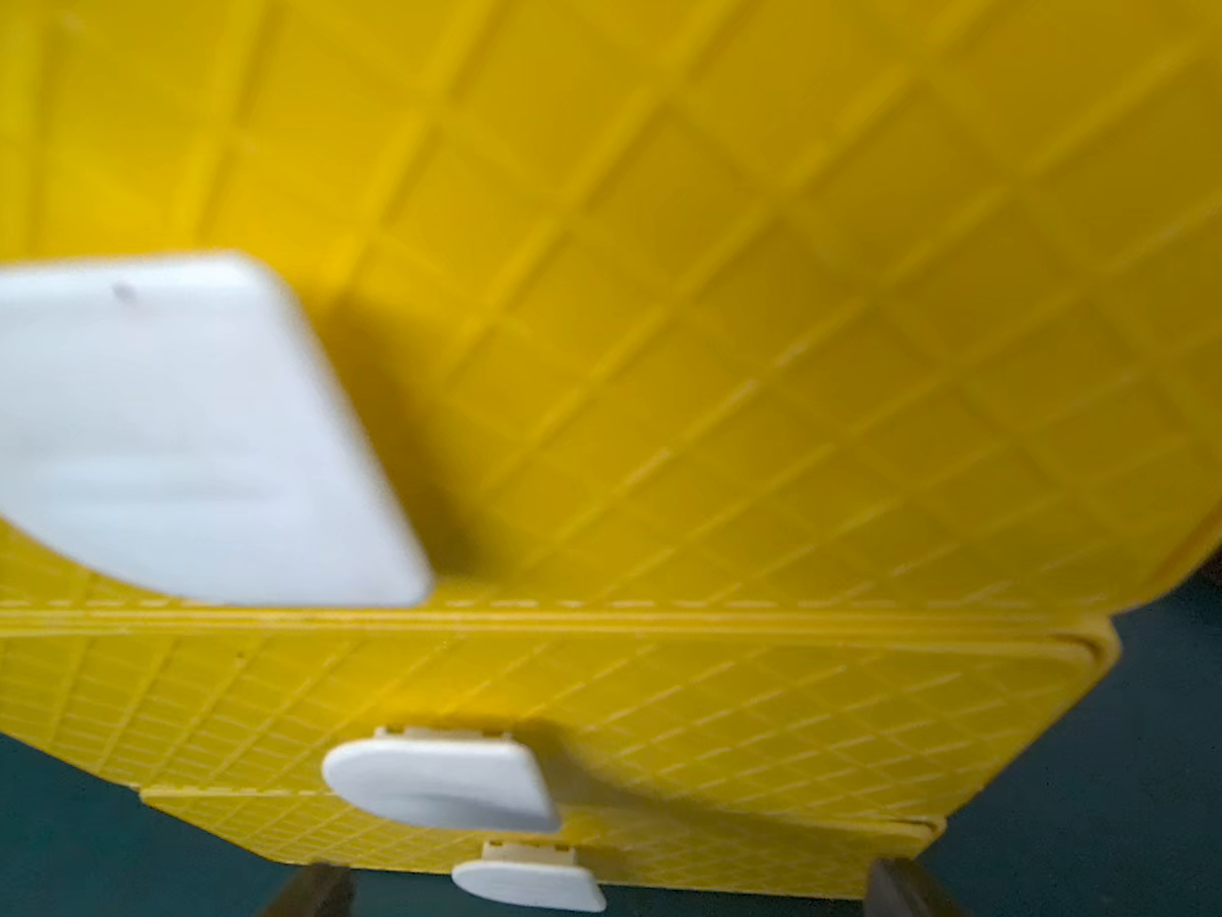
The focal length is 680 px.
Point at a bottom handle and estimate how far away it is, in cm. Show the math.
Pixel: (531, 885)
Edges: (454, 866), (598, 884)
Span in pixels = √((598 - 454)² + (884 - 866)²) = 145 px
True span ≈ 3.6 cm
Depth = focal length · true span / span in pixels = 680 · 3.6 / 145 = 16.9 cm
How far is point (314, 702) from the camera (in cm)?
11.1
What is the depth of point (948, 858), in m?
0.205
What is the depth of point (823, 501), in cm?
6.7
